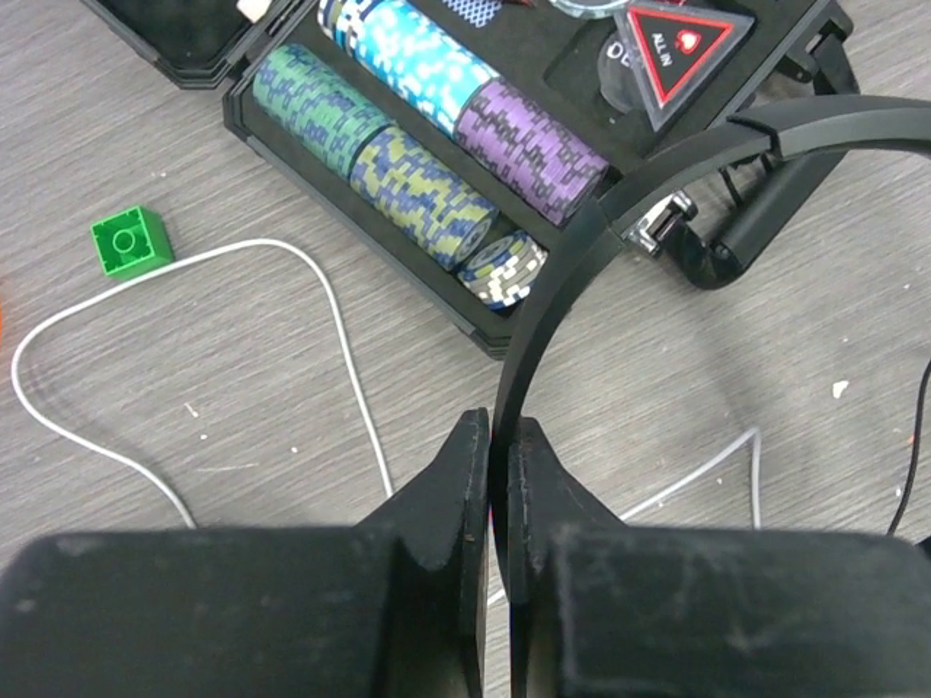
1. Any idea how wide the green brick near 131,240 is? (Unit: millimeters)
Just about 39 mm.
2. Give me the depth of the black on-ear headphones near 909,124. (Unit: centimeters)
Somewhere near 9.9 cm.
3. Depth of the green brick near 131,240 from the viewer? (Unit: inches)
Its depth is about 14.3 in.
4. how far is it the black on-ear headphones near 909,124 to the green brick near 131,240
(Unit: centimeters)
Just about 38.9 cm.
